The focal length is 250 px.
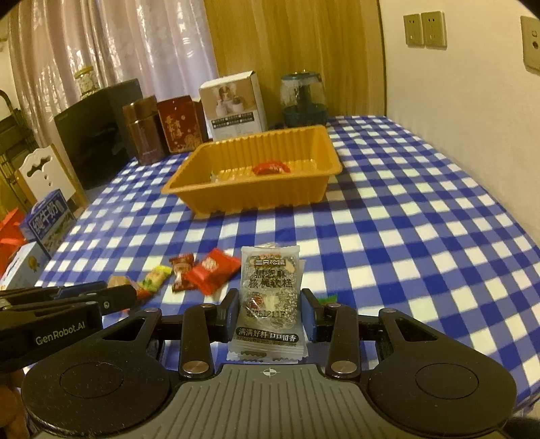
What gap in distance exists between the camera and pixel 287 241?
0.325 metres

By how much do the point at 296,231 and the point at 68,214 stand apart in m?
0.975

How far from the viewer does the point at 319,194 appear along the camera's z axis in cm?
36.6

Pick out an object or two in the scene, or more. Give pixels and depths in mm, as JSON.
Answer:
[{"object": "tabletop", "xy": [387, 236], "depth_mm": 299}, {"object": "grey sesame-walnut cake packet", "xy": [268, 297], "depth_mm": 135}]

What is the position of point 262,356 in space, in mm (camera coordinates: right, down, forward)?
(-4, 66, 124)

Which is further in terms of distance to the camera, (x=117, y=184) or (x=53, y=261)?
(x=117, y=184)

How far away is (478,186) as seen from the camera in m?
0.341

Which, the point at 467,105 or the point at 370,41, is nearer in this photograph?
the point at 467,105

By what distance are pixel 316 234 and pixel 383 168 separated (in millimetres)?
229

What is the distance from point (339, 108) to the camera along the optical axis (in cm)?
69.4

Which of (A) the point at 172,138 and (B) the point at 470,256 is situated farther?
(A) the point at 172,138

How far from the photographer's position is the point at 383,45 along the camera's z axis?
1.804 feet

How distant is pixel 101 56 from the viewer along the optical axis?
1.053m

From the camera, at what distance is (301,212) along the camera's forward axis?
0.369 m

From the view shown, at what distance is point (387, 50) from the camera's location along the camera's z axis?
54.5cm

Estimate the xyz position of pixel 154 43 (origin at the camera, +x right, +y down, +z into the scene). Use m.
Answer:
(-0.712, -1.179, 1.103)

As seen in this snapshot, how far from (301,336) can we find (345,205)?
0.276 meters

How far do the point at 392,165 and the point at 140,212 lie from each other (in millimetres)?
499
